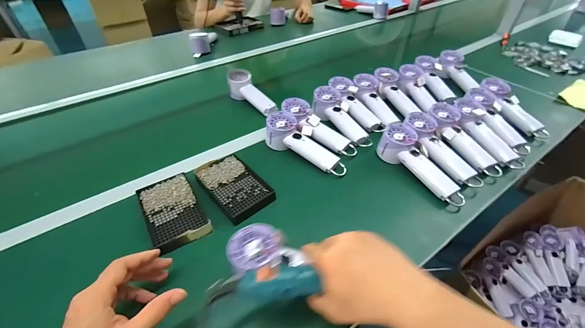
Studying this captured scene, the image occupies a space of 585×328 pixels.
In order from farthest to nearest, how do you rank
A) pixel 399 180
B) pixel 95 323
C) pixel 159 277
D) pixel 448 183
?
pixel 399 180, pixel 448 183, pixel 159 277, pixel 95 323

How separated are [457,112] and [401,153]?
19.1 centimetres

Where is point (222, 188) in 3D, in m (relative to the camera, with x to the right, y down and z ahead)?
(-0.128, 0.045, 0.510)

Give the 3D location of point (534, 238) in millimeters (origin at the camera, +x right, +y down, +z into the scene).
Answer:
(888, 272, 1017)

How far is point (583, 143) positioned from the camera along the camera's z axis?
1254 millimetres

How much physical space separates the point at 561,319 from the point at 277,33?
1503 mm

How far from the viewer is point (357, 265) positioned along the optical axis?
0.909 feet

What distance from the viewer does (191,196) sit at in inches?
19.44

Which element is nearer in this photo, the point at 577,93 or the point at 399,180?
the point at 399,180

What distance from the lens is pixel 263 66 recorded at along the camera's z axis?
1692 millimetres

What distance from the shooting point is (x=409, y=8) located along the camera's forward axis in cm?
142.7

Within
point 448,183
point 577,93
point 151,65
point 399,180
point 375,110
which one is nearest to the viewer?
point 448,183

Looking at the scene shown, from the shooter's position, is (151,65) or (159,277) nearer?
(159,277)

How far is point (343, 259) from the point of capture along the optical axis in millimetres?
287

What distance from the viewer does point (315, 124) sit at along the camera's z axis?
611 mm

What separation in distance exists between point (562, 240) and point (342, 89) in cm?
101.7

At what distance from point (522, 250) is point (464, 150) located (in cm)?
72.1

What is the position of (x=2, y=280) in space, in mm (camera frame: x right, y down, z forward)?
(-466, 188, 445)

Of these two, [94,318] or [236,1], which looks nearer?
[94,318]

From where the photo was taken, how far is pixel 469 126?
0.615m

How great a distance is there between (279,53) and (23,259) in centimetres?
149.5

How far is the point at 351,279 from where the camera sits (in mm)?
280

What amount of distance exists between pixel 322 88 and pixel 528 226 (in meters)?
1.104
